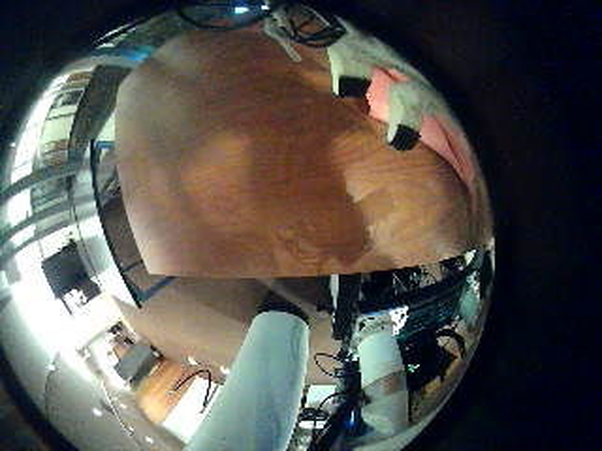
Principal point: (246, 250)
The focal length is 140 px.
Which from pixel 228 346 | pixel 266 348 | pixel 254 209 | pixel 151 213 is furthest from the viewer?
pixel 228 346

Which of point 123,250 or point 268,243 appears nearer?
point 268,243

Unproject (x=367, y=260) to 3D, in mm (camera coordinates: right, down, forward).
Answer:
(153, 13, 139)

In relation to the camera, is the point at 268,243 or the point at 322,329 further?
the point at 322,329

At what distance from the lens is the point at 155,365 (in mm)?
3947

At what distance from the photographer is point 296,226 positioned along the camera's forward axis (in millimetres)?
159

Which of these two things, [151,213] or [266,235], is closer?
[266,235]

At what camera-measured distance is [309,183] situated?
0.444 ft

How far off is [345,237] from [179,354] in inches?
176.85

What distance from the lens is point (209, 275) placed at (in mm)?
237

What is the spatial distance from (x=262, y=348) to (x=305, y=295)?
1.678 ft

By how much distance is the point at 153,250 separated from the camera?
274mm

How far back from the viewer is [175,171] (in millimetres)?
185

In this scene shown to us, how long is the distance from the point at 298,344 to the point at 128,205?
3.675ft

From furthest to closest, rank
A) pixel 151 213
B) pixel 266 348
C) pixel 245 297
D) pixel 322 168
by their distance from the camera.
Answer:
1. pixel 245 297
2. pixel 266 348
3. pixel 151 213
4. pixel 322 168

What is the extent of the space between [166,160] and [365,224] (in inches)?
11.47

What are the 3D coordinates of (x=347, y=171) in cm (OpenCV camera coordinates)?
(10.8, -8.3, 11.6)

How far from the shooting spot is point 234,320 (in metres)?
1.482

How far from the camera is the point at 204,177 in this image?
174 millimetres

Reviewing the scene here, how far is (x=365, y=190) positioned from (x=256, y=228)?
0.136 metres

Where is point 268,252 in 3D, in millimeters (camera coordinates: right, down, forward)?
(31, 3, 184)

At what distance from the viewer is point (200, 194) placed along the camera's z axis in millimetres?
186

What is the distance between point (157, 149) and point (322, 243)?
0.291 metres
